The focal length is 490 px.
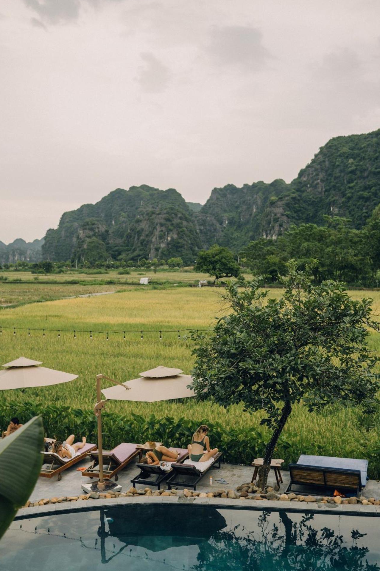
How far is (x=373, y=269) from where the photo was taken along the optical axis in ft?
213

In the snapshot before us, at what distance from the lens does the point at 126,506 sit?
27.0 ft

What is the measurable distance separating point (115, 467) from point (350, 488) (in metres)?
4.36

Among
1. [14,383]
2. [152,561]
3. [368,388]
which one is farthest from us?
[14,383]

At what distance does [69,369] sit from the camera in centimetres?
1892

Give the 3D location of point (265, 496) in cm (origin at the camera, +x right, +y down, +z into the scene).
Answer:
(127, 354, 830)

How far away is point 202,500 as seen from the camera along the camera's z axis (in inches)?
323

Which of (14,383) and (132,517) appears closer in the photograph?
(132,517)

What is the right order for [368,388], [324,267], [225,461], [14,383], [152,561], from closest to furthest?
[152,561], [368,388], [225,461], [14,383], [324,267]

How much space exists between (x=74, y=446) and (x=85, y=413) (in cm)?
117

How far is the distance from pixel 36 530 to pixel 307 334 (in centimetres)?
525

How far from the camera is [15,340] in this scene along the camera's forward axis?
26.5 metres

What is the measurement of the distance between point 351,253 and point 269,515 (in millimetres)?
59929

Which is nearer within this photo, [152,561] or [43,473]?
[152,561]

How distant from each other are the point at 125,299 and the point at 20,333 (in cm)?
2371

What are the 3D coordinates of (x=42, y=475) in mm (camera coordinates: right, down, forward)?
(-2832, 3640, 9501)

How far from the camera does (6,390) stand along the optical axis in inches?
646

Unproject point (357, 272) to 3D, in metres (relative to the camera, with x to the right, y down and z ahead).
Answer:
(21.72, -1.66, 63.98)

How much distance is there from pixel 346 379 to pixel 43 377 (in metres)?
7.71

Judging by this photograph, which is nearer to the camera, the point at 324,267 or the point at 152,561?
the point at 152,561

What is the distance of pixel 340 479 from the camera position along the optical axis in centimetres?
833

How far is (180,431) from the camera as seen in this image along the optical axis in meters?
10.6

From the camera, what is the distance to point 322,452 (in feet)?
32.4
